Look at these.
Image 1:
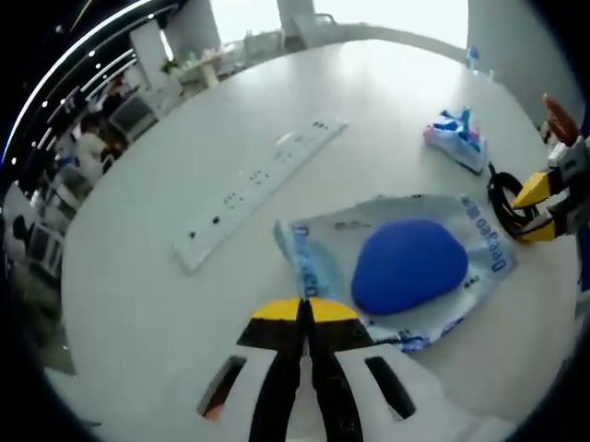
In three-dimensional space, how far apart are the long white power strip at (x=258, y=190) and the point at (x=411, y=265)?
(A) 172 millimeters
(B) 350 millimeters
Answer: A
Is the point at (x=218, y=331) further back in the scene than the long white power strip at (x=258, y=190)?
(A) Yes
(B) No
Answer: B
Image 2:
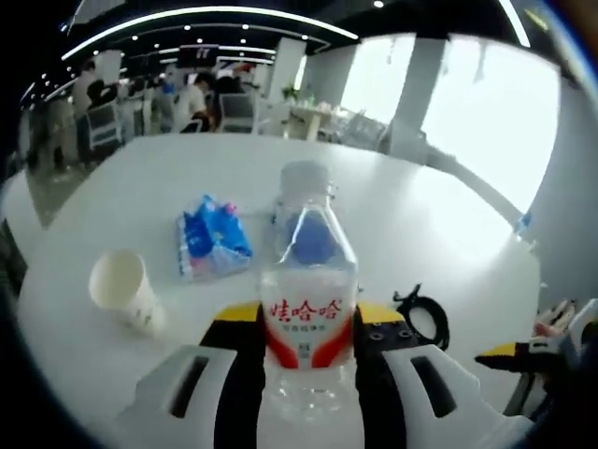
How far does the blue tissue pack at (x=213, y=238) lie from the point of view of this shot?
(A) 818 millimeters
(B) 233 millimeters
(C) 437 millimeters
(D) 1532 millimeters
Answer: B
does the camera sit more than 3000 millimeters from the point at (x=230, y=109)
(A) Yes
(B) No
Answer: B
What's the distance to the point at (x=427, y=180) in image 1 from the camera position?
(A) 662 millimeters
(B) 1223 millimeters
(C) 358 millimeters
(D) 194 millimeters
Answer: D
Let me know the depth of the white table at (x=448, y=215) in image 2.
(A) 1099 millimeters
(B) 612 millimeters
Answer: B
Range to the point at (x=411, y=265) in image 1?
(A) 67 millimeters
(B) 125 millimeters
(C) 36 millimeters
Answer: B
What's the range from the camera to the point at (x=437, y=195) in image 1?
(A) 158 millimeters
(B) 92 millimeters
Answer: A
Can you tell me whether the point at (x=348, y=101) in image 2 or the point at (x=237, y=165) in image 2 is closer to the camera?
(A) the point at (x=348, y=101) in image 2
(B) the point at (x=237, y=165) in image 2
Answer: B
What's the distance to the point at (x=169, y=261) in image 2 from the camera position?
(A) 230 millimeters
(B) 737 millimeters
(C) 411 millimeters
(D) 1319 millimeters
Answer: A
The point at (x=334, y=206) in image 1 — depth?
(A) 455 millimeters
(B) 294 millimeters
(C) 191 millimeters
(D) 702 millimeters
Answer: C
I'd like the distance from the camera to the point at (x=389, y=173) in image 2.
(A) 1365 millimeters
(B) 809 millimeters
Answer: B
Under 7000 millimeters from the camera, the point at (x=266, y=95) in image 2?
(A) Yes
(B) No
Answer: A
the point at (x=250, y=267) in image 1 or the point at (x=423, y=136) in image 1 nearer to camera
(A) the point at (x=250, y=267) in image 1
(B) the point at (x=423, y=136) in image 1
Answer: A
